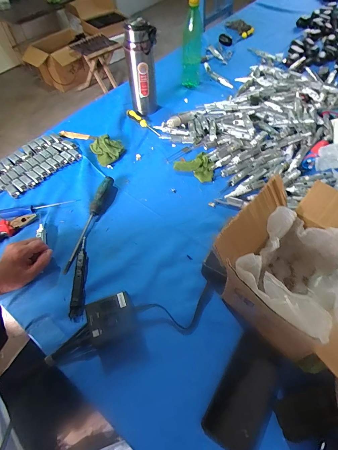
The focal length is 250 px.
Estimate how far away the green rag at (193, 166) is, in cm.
65.6
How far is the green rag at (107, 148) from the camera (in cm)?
70.1
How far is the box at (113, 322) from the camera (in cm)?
44.9
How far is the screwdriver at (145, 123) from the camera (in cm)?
76.0
